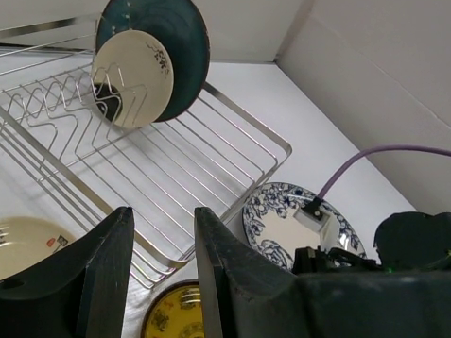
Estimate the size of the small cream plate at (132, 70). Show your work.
Physical size ≈ 14.7 cm
Edges: (124, 32), (143, 126)
Size in pixels = √((143 - 124)² + (126 - 32)²) = 96 px
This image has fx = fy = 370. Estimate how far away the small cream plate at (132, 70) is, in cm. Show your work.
Depth = focal length · physical size / size in pixels = 370 · 14.7 / 96 = 56.7 cm
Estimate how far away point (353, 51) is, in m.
0.873
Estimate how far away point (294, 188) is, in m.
0.634
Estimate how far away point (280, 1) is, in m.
0.901
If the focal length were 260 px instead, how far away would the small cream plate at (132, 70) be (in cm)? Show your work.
Depth = focal length · physical size / size in pixels = 260 · 14.7 / 96 = 39.8 cm
